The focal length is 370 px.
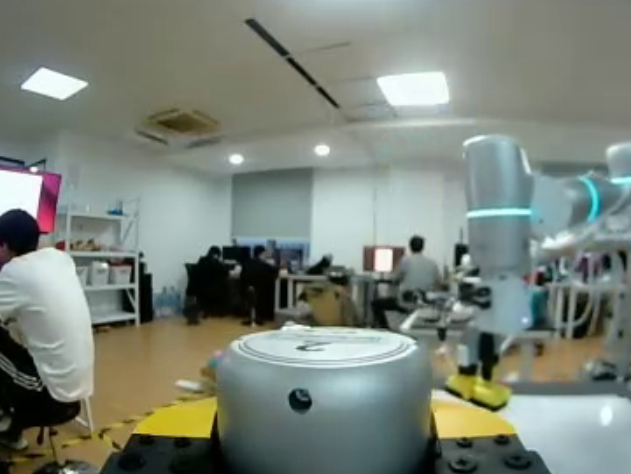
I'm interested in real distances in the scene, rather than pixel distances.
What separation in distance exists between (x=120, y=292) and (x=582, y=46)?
5723 millimetres

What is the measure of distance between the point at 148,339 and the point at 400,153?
4008mm

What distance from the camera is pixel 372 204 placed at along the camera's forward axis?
516.1 cm

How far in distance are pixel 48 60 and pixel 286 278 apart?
4.170m

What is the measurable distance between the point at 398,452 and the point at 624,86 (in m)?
3.806

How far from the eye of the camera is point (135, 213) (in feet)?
15.441

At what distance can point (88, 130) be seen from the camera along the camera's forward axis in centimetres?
410.3

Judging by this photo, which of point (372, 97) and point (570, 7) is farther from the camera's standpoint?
point (372, 97)

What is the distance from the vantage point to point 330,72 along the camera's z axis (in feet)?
9.947

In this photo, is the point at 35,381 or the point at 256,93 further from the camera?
the point at 256,93

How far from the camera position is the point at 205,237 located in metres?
5.831

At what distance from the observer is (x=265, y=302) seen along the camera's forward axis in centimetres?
536.0

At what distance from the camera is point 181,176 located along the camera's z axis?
5477 mm

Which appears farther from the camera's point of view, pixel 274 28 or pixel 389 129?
pixel 389 129

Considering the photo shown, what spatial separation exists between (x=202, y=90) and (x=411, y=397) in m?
3.758

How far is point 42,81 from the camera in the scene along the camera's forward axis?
8.571 ft

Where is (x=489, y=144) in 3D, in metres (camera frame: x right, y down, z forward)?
(0.245, -0.132, 0.474)

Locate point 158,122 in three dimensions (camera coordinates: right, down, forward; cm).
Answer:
(-190.2, -138.7, 406.2)

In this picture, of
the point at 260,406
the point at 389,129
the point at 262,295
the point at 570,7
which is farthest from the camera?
the point at 262,295

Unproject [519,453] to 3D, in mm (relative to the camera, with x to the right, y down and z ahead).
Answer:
(45, 48, 63)

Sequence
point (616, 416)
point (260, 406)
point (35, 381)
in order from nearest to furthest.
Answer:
point (260, 406) < point (616, 416) < point (35, 381)

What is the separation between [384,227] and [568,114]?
2858 mm

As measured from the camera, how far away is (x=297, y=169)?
5608 mm
